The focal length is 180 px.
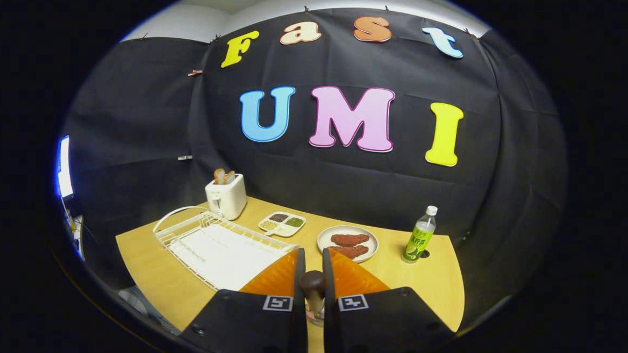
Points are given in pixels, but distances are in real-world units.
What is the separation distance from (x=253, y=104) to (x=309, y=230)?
709 mm

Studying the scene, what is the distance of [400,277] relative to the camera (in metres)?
0.369

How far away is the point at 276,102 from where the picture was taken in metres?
0.727

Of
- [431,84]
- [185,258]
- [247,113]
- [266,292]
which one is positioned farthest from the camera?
[247,113]

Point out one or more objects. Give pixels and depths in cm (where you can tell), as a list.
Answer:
- spoon handle (313, 283)
- green drink bottle (420, 235): 38.6 cm
- wooden table (150, 278)
- round pale plate (326, 235): 57.2 cm
- white toaster (227, 196): 60.1 cm
- white wire dish rack (182, 230)

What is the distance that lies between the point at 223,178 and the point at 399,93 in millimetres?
816

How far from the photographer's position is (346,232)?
1.943ft

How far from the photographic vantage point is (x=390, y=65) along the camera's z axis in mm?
538

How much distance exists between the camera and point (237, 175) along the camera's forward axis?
2.478ft

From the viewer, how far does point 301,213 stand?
29.32 inches

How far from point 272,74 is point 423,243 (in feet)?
3.210

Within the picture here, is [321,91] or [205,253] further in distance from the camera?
[321,91]

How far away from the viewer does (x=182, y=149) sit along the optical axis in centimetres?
89.9

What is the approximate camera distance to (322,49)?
0.593 m

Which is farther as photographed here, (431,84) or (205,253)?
(431,84)

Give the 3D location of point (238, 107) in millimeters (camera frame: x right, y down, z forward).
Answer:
(-400, -421, 803)

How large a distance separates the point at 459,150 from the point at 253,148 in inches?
37.89

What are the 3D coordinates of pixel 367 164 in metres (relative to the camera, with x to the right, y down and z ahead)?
(0.215, -0.055, 0.685)
